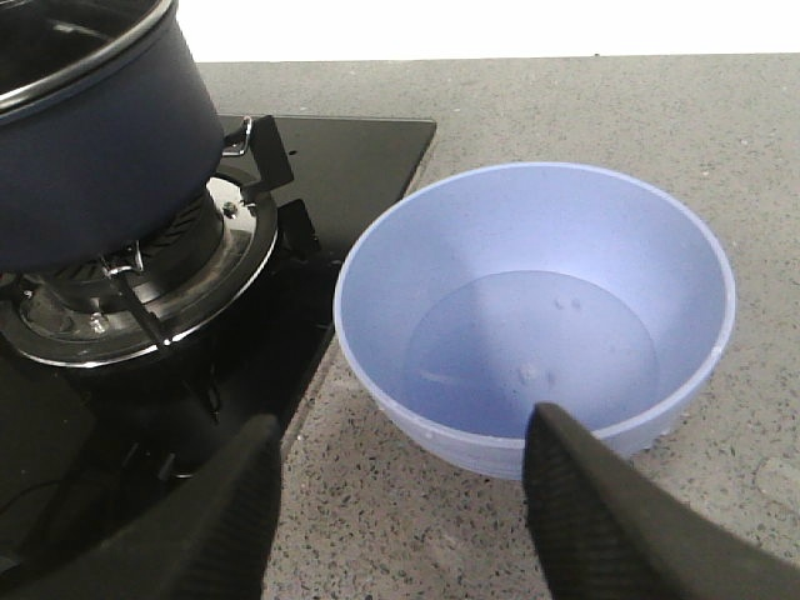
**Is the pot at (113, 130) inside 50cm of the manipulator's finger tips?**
Yes

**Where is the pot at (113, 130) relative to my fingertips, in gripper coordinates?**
Left: 12.6cm / up: 4.0cm / forward: 18.1cm

